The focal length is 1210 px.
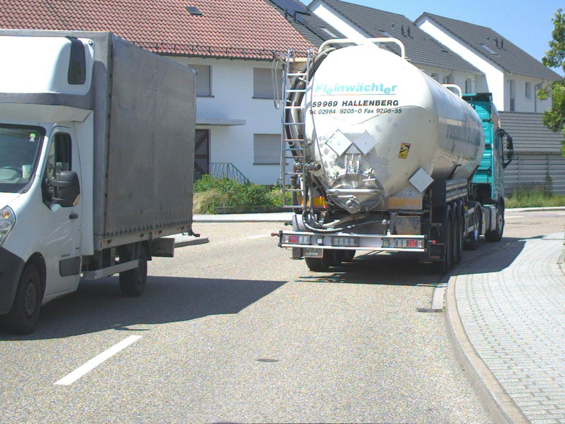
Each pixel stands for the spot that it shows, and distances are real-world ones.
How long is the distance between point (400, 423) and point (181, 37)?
137ft

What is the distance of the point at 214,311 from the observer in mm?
14728

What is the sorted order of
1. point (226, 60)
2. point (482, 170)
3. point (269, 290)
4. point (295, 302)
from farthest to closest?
point (226, 60) → point (482, 170) → point (269, 290) → point (295, 302)

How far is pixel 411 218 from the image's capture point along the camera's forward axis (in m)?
19.0

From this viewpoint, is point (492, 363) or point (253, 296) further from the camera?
point (253, 296)

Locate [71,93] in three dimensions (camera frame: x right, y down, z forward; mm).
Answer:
(-2244, -1249, 12879)

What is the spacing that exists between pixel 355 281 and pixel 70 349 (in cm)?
895

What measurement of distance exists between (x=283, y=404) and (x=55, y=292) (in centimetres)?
449

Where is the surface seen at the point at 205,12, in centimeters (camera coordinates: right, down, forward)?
(-326, -841, 5145)

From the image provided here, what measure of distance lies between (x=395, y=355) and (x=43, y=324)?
11.6 ft

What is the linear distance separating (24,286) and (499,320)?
16.8 ft

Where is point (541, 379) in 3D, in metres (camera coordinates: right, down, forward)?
(1.95, 1.25, 9.10)

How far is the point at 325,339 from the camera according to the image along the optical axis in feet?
40.4

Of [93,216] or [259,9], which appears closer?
[93,216]

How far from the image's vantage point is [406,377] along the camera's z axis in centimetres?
996

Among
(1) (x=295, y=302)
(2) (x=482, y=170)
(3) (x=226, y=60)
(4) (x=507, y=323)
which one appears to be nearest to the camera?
(4) (x=507, y=323)

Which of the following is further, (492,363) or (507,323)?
(507,323)

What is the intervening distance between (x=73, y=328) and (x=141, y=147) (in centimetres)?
269

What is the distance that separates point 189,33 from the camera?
49316mm

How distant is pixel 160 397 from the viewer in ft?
29.0

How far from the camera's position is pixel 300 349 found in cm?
1152

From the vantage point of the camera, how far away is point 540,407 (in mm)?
8032

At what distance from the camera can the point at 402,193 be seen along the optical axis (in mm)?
19099
